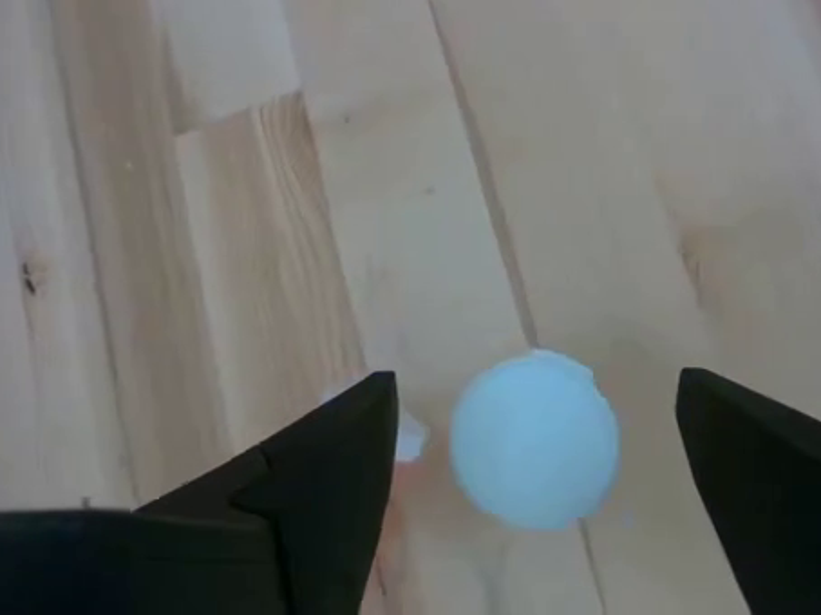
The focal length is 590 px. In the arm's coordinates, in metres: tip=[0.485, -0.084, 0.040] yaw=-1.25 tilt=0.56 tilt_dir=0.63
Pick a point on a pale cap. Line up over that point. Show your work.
Pale cap: pixel (530, 438)
Spot straight below the gripper: (536, 398)
Gap right in the image ≈ 0.002 m
Gap up in the image ≈ -0.006 m
Image right, in the arm's axes = (cos(yaw), sin(yaw)) = (cos(-1.25), sin(-1.25)) = (0.315, -0.949)
Image up, in the arm's axes = (-sin(yaw), cos(yaw)) = (0.949, 0.315)
Move = gap right × image right + gap up × image up = 0.002 × (0.315, -0.949) + (-0.006) × (0.949, 0.315) = (-0.005, -0.004) m
New position = tip + move = (0.485, -0.084) + (-0.005, -0.004) = (0.480, -0.088) m
Length of the move = √((-0.005)² + (-0.004)²) = 0.006 m
Lined up before moving (within 0.02 m)? 0.006 < 0.02, so yes
